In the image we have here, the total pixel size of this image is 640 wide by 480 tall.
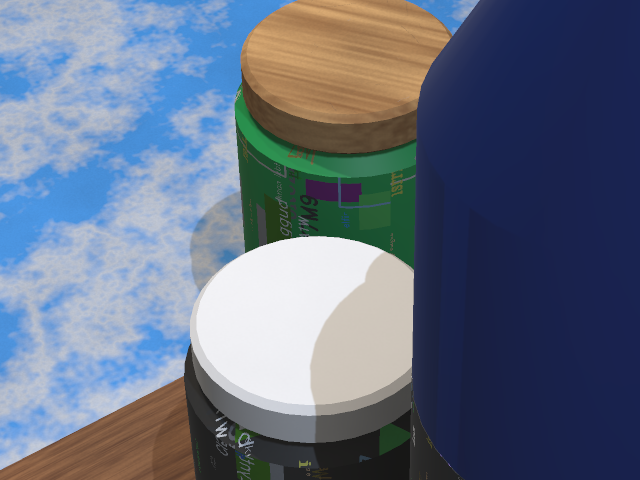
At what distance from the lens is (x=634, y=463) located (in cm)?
33.6

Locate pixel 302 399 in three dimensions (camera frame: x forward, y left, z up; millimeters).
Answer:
(447, 5, -42)

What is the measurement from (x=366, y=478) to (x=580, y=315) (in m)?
0.16

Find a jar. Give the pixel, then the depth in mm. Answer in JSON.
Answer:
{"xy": [303, 364], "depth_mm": 456}

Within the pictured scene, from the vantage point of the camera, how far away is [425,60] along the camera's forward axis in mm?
506

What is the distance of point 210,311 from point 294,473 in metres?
0.05

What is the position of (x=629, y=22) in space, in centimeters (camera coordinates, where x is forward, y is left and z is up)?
(29.0, -5.3, 3.7)

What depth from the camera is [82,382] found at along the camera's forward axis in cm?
59.9

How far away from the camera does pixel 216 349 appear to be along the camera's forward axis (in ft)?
1.51

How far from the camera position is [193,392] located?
47.4 centimetres

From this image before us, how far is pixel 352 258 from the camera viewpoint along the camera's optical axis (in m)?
0.49

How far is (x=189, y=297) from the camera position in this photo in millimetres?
629

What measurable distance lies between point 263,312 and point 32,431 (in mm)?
147

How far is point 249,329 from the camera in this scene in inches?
18.35

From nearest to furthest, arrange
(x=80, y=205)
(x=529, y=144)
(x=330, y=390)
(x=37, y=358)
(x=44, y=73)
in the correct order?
(x=529, y=144)
(x=330, y=390)
(x=37, y=358)
(x=80, y=205)
(x=44, y=73)

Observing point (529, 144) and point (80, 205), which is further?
point (80, 205)

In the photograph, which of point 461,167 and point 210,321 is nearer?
point 461,167

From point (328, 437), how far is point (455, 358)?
114 mm
